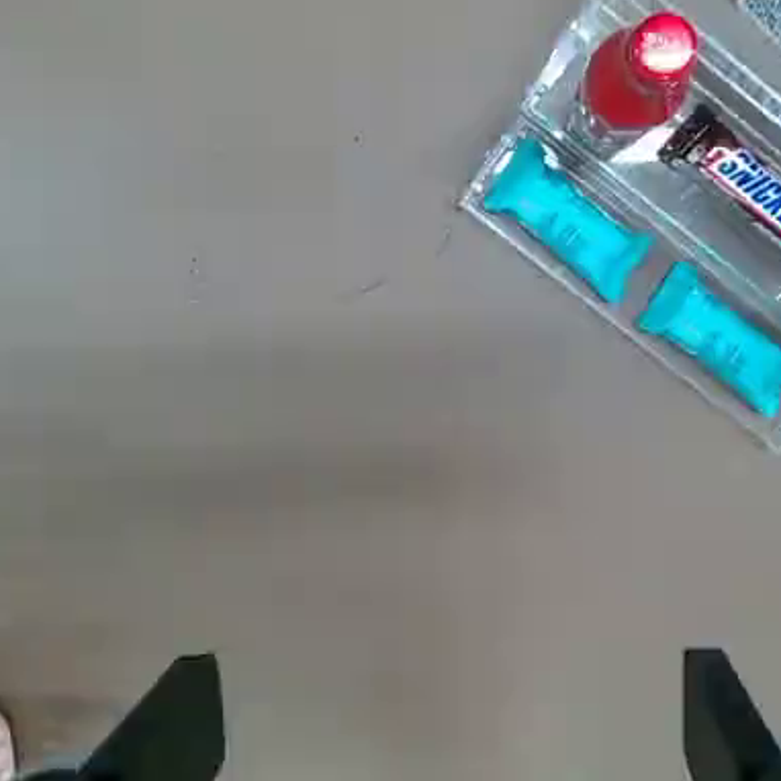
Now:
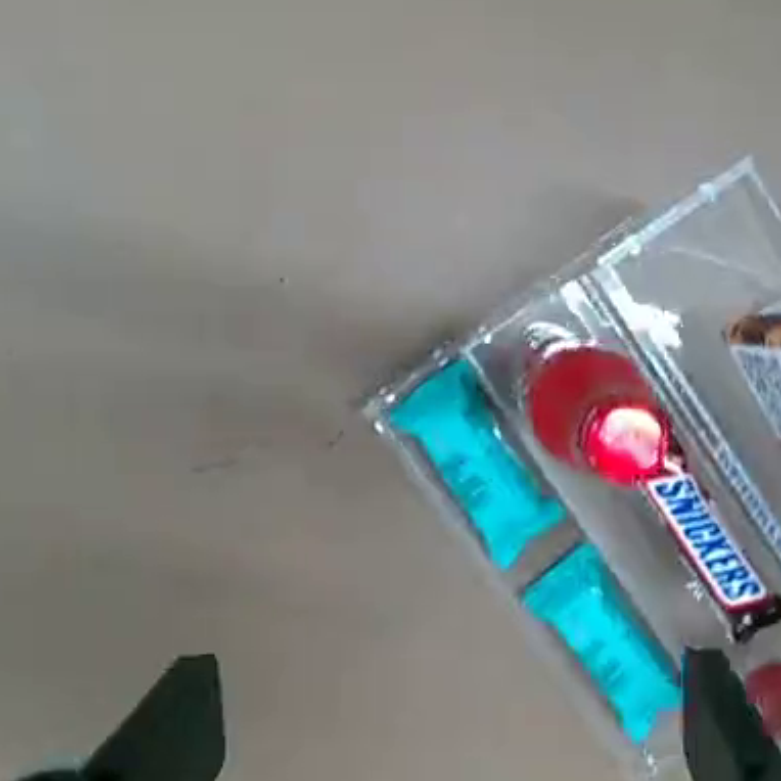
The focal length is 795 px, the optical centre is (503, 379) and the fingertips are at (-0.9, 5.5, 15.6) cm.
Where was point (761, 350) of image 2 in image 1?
out of view
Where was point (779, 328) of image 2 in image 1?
out of view
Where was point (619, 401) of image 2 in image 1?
[648, 32]
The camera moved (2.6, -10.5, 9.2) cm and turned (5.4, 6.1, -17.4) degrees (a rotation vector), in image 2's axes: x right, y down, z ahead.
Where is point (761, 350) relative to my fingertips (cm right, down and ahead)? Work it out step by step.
In image 1: out of view, so can't triangulate
Depth ≈ 31.6 cm
Right of the camera = (x - centre x) * depth / focal length = (761 - 503) * 31.6 / 795 = 10.3 cm
Down from the camera = (y - centre y) * depth / focal length = (350 - 379) * 31.6 / 795 = -1.2 cm
Offset = (right, down, depth) - fingertips = (10.3, -1.2, 31.6) - (-0.9, 5.5, 15.6) = (11.2, -6.7, 16.0) cm
Between the fingers? no
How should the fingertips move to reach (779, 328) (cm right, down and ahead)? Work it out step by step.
In image 1: out of view, so can't triangulate
Depth ≈ 29.9 cm
Right of the camera = (x - centre x) * depth / focal length = (779 - 503) * 29.9 / 795 = 10.4 cm
Down from the camera = (y - centre y) * depth / focal length = (328 - 379) * 29.9 / 795 = -1.9 cm
Offset = (right, down, depth) - fingertips = (10.4, -1.9, 29.9) - (-0.9, 5.5, 15.6) = (11.3, -7.4, 14.3) cm
Between the fingers? no
